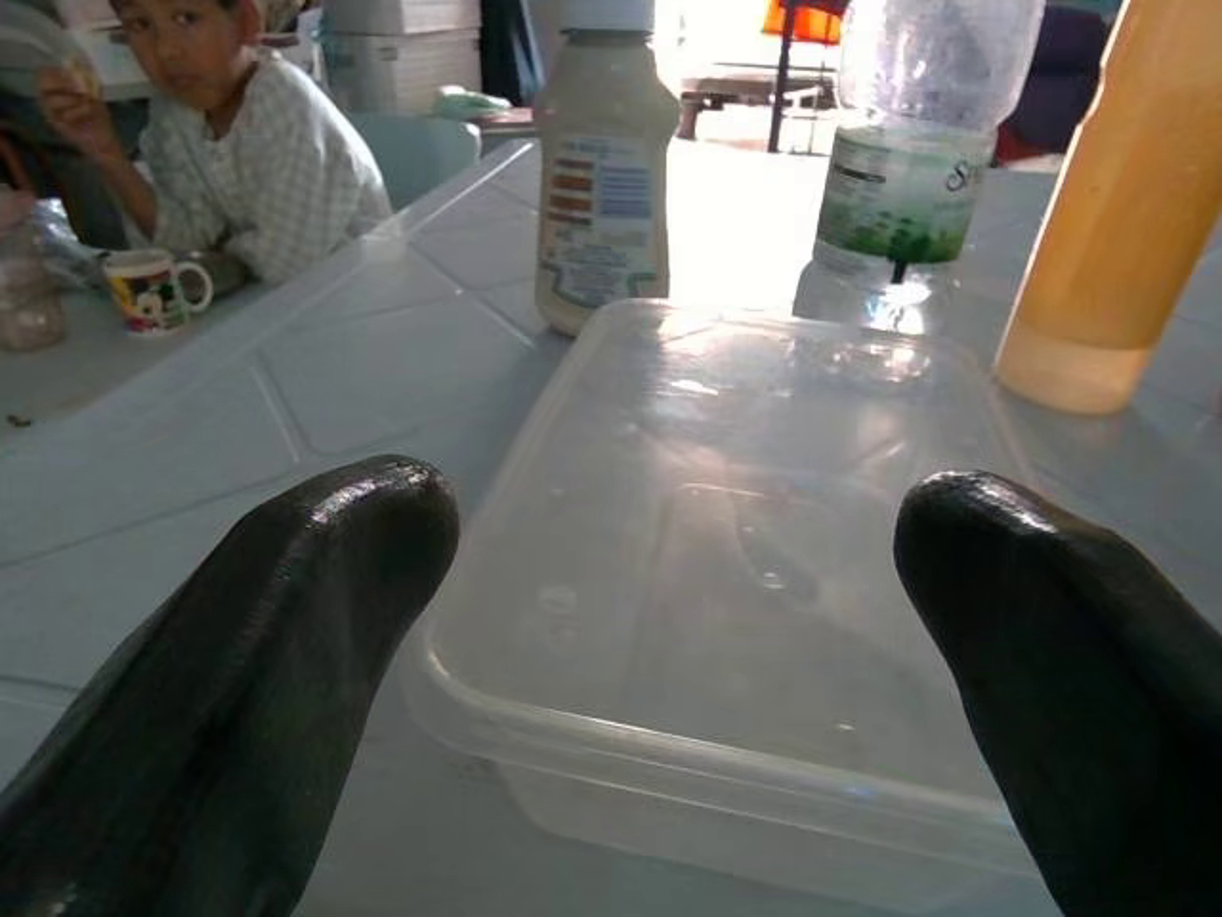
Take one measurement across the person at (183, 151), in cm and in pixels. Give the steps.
Physical size ≈ 30.1 cm
Edge pixels: (116, 195), (304, 74)
Size in pixels = √((304 − 116)² + (195 − 74)²) = 224 px
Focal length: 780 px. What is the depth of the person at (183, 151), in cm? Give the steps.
Depth = focal length × physical size / size in pixels = 780 × 30.1 / 224 = 104.8 cm
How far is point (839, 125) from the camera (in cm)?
29.7
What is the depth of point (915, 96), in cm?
27.0
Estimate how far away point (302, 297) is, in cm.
37.7
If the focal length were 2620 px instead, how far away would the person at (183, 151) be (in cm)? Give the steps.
Depth = focal length × physical size / size in pixels = 2620 × 30.1 / 224 = 352.1 cm
